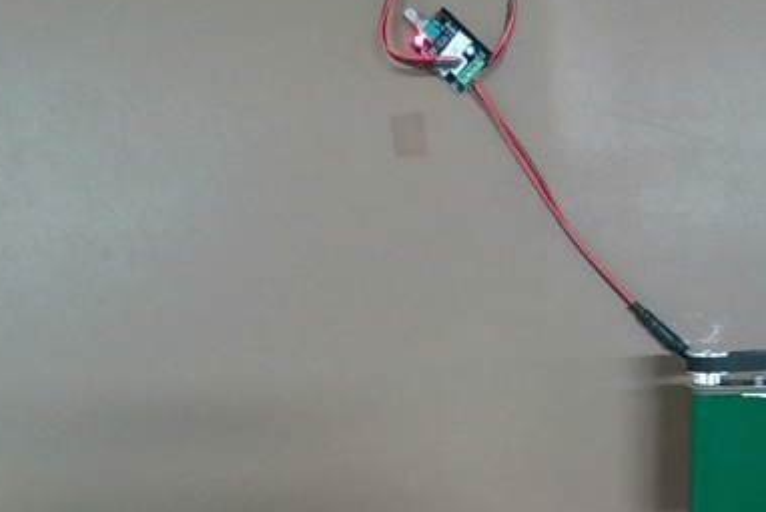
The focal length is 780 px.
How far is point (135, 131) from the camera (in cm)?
54.7
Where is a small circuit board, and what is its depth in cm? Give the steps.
Pixel: (440, 37)
Endpoints: (407, 9), (477, 75)
Size in pixels = sqrt((477 - 407)**2 + (75 - 9)**2) = 96 px
Actual size ~ 6.6 cm
Distance from the camera = focal length * actual size / size in pixels = 780 * 6.6 / 96 = 53.6 cm
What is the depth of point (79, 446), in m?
0.577
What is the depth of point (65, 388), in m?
0.572
